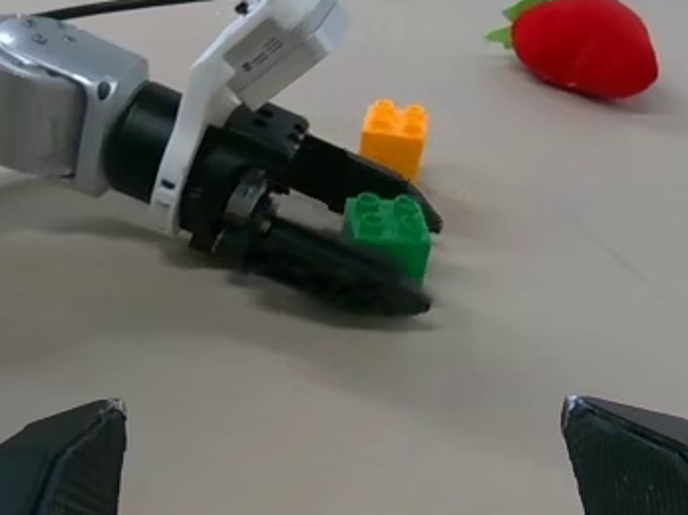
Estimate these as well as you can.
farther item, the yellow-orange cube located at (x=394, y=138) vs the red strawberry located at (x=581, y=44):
red strawberry
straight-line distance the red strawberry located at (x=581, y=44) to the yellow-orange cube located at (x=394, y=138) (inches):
8.0
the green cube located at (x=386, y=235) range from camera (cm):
30.9
